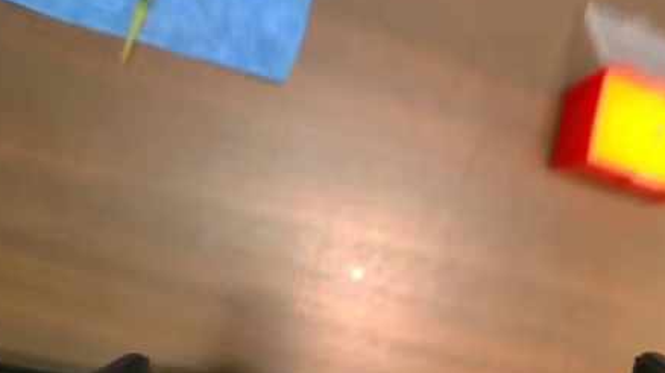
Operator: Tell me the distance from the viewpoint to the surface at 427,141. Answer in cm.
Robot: approximately 41.8 cm
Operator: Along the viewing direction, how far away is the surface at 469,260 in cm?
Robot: approximately 41.3 cm
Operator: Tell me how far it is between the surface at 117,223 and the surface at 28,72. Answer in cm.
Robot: approximately 12.6 cm
